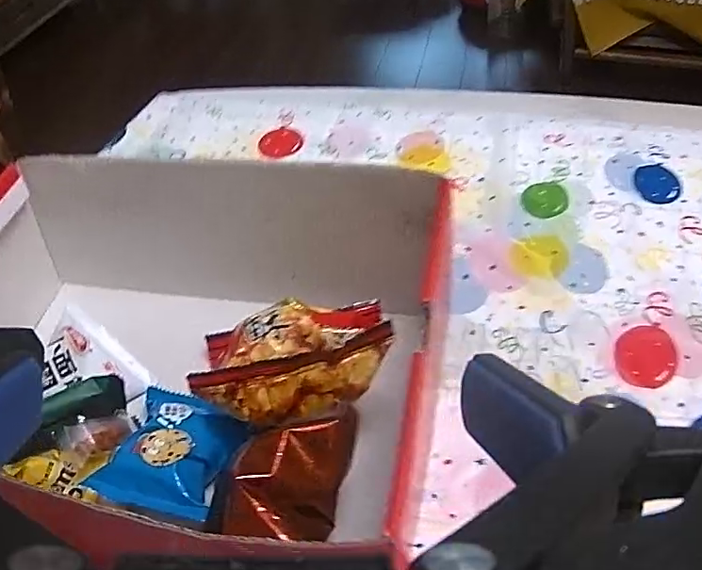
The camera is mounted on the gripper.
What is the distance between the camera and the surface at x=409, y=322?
43.3 centimetres
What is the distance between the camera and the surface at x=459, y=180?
54.0 centimetres
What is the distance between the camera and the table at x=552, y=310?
43.3 centimetres
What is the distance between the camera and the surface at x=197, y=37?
257.8 centimetres
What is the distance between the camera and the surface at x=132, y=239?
44.0 centimetres
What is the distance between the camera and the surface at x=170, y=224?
42.6 centimetres
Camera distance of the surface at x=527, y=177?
53.5 centimetres
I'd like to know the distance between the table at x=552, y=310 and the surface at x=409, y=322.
9.2 centimetres
